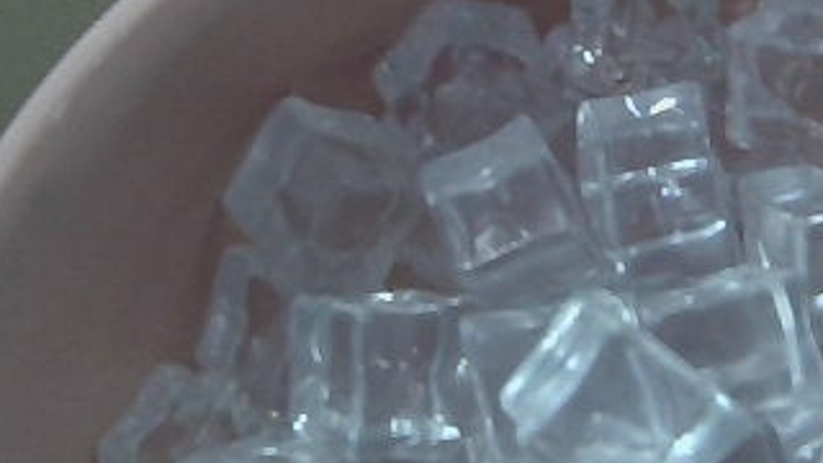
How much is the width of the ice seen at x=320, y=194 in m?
around 0.028 metres

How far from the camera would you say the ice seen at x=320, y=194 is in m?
around 0.190 metres

